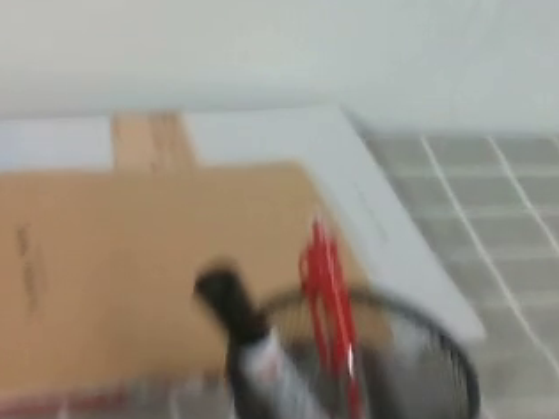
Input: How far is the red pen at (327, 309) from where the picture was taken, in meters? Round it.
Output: 0.42 m
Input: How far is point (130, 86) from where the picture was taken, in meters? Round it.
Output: 0.65 m
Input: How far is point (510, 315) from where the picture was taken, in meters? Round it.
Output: 0.58 m
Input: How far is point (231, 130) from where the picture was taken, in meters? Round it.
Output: 0.65 m
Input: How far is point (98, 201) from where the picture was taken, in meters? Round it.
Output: 0.56 m
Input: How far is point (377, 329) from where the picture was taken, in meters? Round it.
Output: 0.42 m
